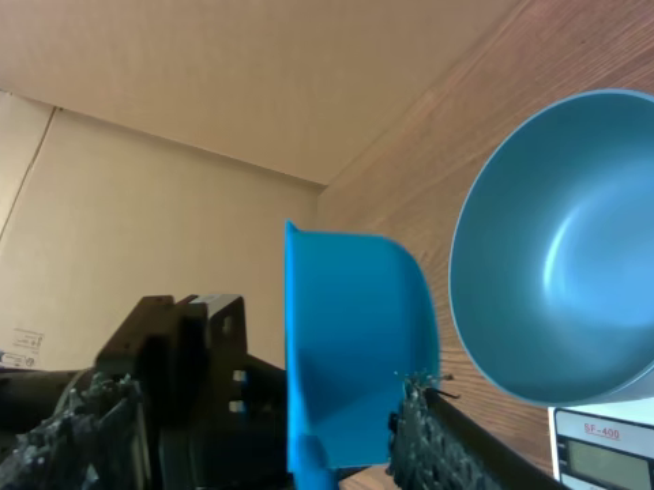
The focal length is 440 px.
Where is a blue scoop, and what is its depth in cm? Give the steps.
Position in the image: (360, 311)
Opposite edges: (286, 356), (437, 354)
Apparent size = sqrt((437 - 286)^2 + (356 - 354)^2) = 151 px
Actual size ≈ 4.6 cm
Distance from the camera = focal length * actual size / apparent size = 440 * 4.6 / 151 = 13.4 cm
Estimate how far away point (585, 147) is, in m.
0.260
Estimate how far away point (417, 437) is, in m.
0.084
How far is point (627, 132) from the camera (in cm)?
23.4
